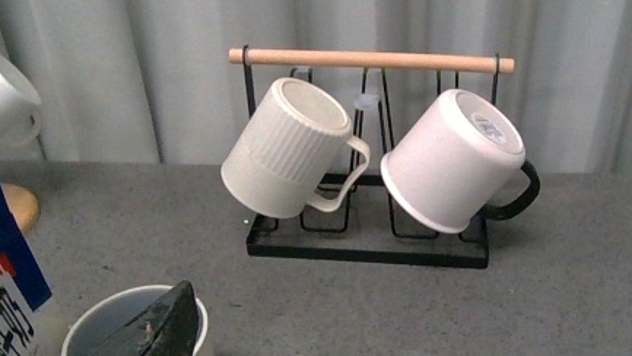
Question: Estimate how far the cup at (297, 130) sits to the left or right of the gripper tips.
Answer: Left 2.8 inches.

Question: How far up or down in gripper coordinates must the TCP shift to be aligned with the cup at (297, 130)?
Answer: Down 5.3 inches.

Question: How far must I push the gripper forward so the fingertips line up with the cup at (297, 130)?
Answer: 13.1 inches.

